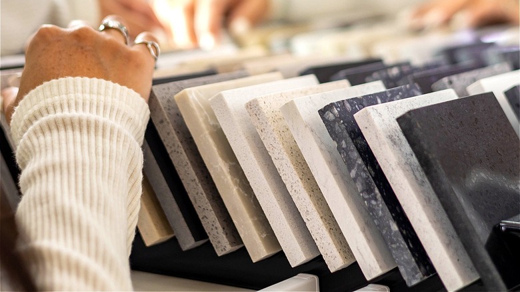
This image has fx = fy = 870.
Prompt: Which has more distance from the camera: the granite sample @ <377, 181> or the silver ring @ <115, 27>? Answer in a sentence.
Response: That would be the silver ring.

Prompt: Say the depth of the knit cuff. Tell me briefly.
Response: Close to 51.0 centimeters.

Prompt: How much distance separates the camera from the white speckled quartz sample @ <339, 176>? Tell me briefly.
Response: About 51.0 centimeters.

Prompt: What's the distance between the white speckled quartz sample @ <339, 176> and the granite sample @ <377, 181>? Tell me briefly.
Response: Roughly 2.2 centimeters.

